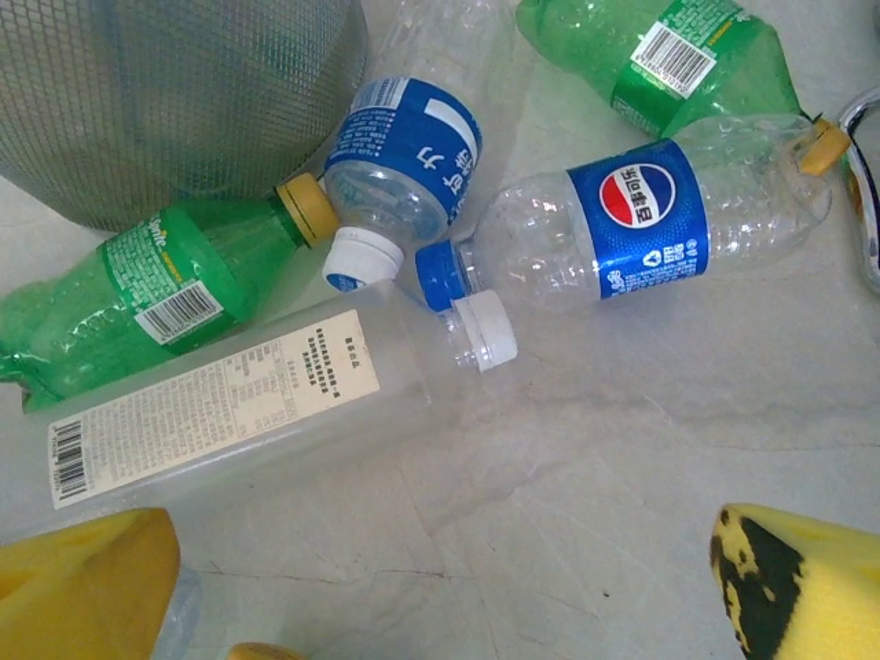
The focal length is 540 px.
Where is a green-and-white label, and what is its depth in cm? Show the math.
Location: (674, 62)
Edge pixels: (649, 29), (708, 84)
Span in the image = √((708 − 649)² + (84 − 29)²) = 81 px
Physical span ≈ 3.6 cm
Distance = focal length × physical span ÷ span in the image = 540 × 3.6 ÷ 81 = 24.0 cm
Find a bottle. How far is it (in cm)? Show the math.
Location: (404, 158)
Edge pixels: (350, 116), (475, 165)
Span in the image = √((475 − 350)² + (165 − 116)²) = 134 px
Physical span ≈ 5.8 cm
Distance = focal length × physical span ÷ span in the image = 540 × 5.8 ÷ 134 = 23.4 cm
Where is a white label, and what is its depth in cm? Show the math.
Location: (312, 370)
Edge pixels: (49, 469), (367, 349)
Span in the image = √((367 − 49)² + (469 − 349)²) = 340 px
Physical span ≈ 12.5 cm
Distance = focal length × physical span ÷ span in the image = 540 × 12.5 ÷ 340 = 19.9 cm
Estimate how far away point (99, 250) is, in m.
0.226
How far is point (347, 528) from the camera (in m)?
0.230
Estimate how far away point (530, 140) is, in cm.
28.4
